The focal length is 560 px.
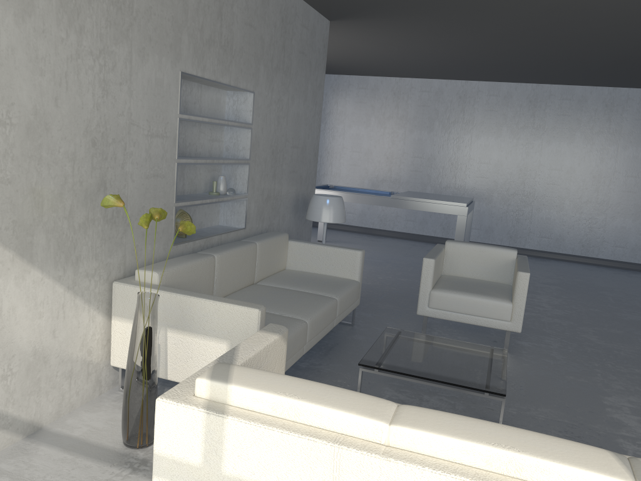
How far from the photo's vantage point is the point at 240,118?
4.00 m

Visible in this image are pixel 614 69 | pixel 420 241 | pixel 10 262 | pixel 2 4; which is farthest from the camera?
pixel 420 241

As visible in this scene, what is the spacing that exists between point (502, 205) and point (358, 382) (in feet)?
19.6

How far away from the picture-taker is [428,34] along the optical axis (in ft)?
17.8

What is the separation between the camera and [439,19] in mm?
4793

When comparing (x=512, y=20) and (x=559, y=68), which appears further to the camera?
(x=559, y=68)

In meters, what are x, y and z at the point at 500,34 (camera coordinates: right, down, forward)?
(1.66, -1.90, 5.12)

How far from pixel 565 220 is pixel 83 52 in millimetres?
7328

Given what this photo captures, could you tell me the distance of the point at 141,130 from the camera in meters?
2.82

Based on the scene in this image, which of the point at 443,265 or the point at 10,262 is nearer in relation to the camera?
the point at 10,262

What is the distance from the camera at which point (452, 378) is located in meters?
2.93

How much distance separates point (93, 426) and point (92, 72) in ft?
5.19

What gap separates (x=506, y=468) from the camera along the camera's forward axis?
1.33 metres

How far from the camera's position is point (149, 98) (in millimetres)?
2848

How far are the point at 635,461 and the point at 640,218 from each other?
24.5ft

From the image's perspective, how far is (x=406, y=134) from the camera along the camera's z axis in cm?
867

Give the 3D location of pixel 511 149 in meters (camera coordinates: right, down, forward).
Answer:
(2.82, -1.34, 8.19)

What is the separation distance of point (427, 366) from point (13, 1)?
254 centimetres

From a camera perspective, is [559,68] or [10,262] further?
[559,68]

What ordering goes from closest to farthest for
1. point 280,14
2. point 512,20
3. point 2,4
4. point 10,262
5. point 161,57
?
point 2,4, point 10,262, point 161,57, point 280,14, point 512,20

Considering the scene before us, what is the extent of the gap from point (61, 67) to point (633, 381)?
378 cm

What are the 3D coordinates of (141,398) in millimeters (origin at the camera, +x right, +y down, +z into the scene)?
(-743, 657, 2308)

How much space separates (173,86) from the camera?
3.03 m
